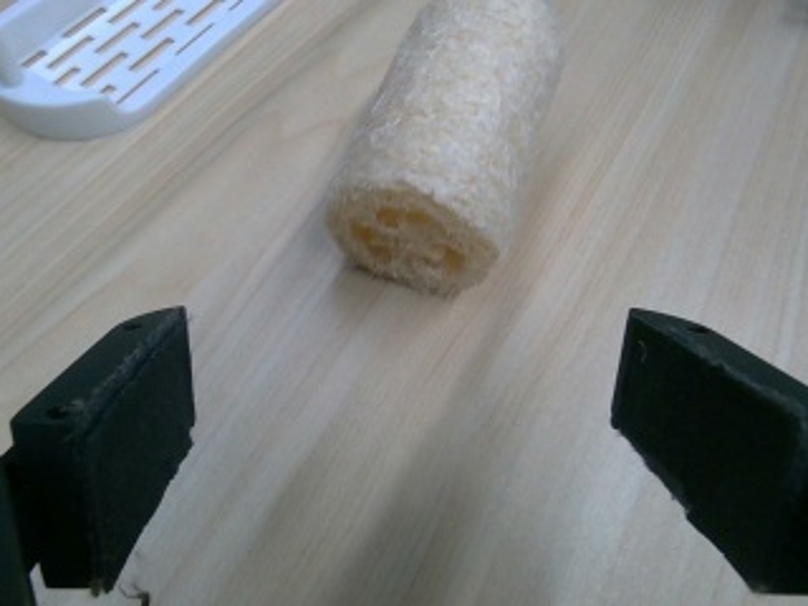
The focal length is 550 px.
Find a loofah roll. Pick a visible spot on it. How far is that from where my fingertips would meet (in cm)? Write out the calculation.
Where the fingertips would meet: at (405, 334), depth ≈ 11.2 cm
Loofah roll: at (453, 135), depth ≈ 12.8 cm
Ahead = object depth - fingertip depth = 12.8 - 11.2 = 1.6 cm
Right of the fingertips ≈ 1.3 cm
Down from the fingertips ≈ -4.6 cm
Total distance = sqrt(ahead^2 + right^2 + down^2) = sqrt(1.6^2 + 1.3^2 + (-4.6)^2) = 5.0 cm
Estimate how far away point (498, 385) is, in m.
0.147
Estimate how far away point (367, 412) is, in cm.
14.3
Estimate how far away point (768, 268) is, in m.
0.166
